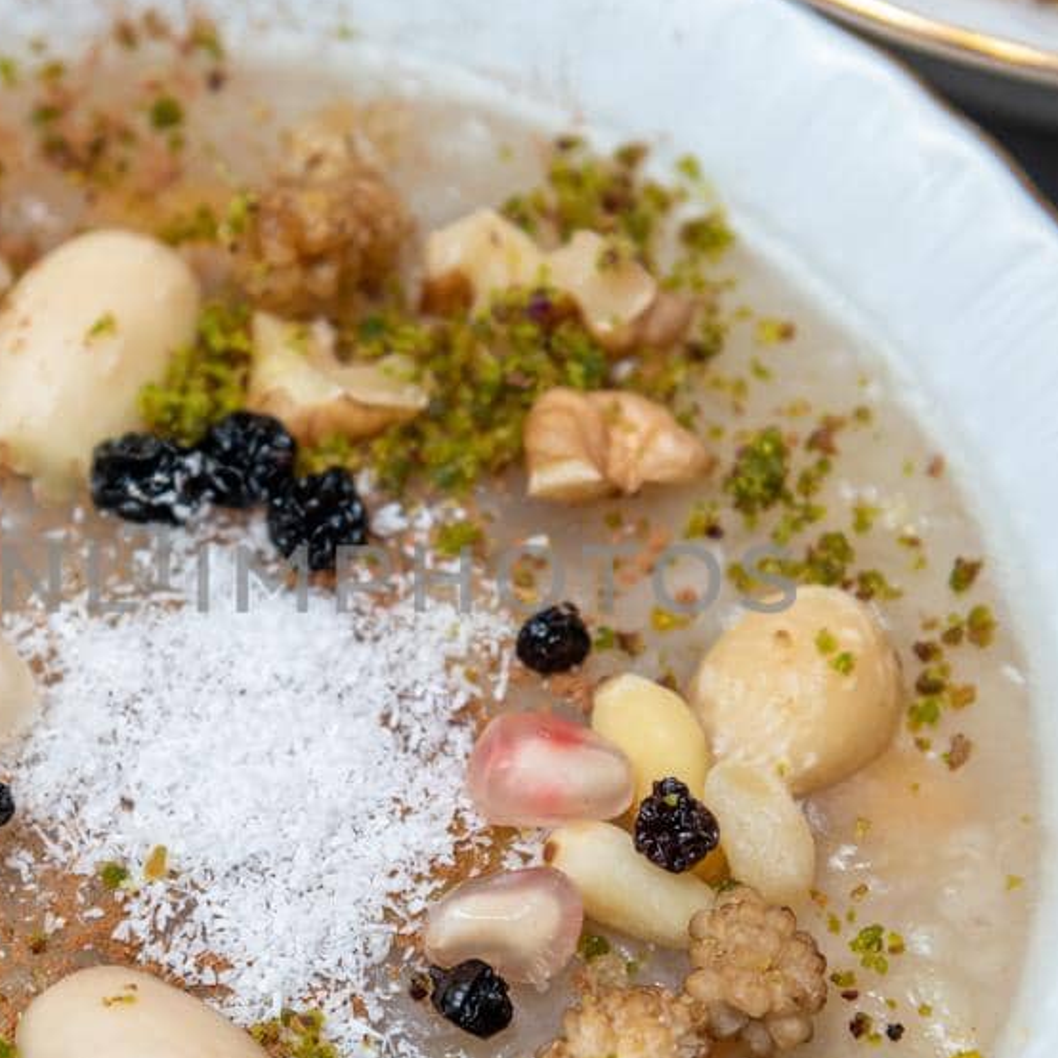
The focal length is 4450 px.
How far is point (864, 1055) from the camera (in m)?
0.31
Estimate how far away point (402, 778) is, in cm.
31.8
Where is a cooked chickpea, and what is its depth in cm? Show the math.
Position in the image: (803, 690)
Edges: (699, 717), (898, 659)
Size in pixels = √((898 − 699)² + (717 − 659)²) = 207 px
Real size ≈ 1.5 cm
Depth = focal length × real size / size in pixels = 4450 × 1.5 / 207 = 32.2 cm
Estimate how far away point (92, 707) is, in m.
0.32
